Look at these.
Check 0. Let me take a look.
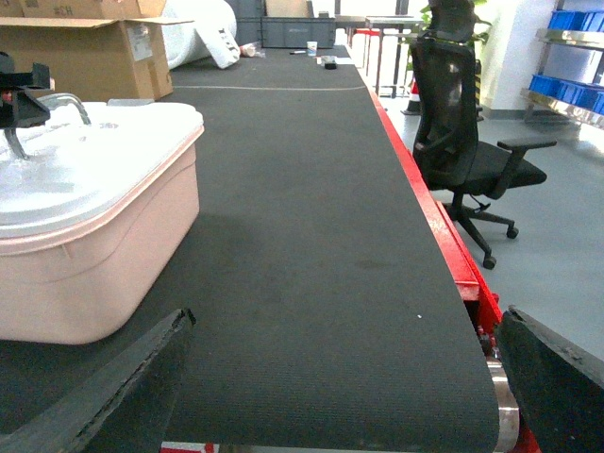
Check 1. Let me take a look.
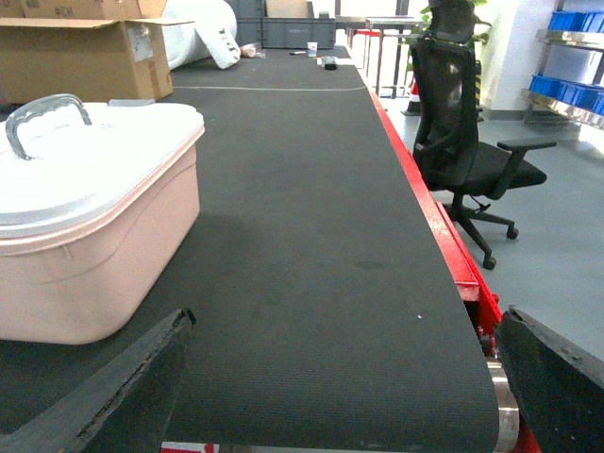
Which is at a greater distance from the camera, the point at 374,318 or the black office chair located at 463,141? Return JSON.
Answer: {"estimate": "black office chair located at 463,141"}
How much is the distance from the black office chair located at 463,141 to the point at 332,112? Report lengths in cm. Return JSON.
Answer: {"estimate_cm": 74.2}
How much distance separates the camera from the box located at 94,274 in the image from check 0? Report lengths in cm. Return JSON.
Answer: {"estimate_cm": 31.8}
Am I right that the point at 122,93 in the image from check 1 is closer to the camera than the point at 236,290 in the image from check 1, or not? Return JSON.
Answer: {"estimate": false}
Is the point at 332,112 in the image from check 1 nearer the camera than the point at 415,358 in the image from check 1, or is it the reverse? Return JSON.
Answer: {"estimate": "point at 415,358 in the image from check 1"}
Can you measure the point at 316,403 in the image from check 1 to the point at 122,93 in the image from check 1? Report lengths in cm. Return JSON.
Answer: {"estimate_cm": 117.0}
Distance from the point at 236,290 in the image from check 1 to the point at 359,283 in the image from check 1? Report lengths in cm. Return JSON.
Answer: {"estimate_cm": 14.6}
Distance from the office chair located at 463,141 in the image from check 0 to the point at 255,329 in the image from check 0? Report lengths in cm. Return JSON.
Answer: {"estimate_cm": 151.0}
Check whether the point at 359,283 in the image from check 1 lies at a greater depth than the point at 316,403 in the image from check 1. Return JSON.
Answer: {"estimate": true}
